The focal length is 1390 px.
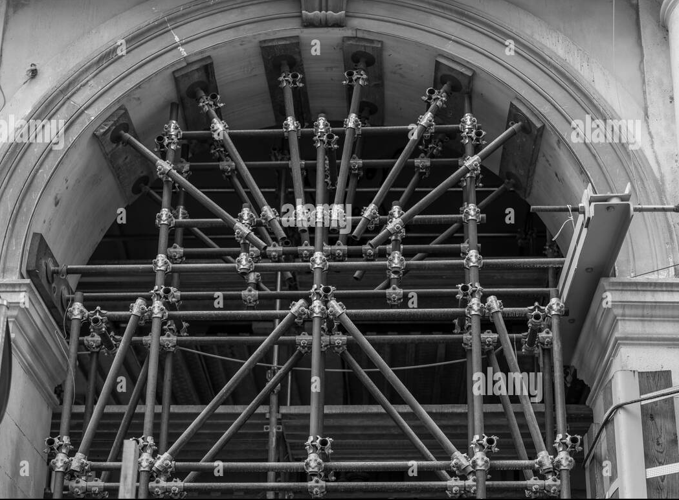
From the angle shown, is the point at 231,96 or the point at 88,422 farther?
the point at 231,96

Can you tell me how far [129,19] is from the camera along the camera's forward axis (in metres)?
14.2

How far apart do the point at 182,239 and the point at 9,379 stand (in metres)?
7.25

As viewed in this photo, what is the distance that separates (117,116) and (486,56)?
3.75 metres

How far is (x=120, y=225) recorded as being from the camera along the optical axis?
18204 mm

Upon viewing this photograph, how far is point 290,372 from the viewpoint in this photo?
14.1 meters

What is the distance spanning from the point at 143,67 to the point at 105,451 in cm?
409

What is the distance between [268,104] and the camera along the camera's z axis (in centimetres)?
1520

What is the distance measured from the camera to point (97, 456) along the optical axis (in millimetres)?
14862

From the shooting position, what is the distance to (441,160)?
1445cm

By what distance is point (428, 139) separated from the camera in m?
14.7

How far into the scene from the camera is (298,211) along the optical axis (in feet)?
43.8

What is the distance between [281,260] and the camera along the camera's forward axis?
528 inches

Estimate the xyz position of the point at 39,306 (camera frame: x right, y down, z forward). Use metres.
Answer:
(-2.79, 0.53, 12.86)

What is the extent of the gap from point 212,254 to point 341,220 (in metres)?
1.81

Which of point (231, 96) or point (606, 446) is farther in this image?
point (231, 96)

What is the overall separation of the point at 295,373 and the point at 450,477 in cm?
526

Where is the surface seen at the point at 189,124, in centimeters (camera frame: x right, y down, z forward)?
(-159, -133, 1466)

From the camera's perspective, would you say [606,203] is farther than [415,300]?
No

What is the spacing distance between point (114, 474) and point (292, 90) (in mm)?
4519

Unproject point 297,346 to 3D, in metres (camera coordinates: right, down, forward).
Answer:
(-0.39, 0.90, 12.84)
